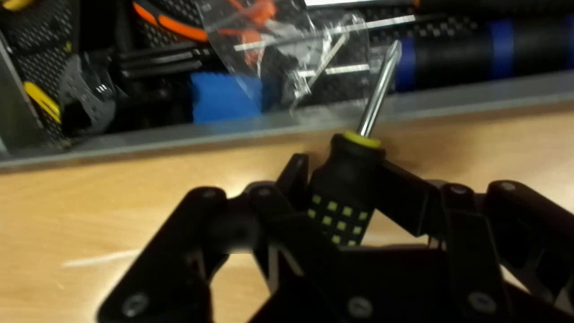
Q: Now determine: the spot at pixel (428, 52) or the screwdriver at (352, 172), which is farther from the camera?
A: The spot at pixel (428, 52)
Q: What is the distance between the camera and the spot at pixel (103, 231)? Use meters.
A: About 0.225 m
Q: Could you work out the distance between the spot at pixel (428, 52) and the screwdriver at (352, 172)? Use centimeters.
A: About 14.8 cm
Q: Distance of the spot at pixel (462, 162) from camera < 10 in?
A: Yes
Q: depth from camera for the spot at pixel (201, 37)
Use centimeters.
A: About 28.6 cm
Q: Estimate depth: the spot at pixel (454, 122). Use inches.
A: About 7.0 in
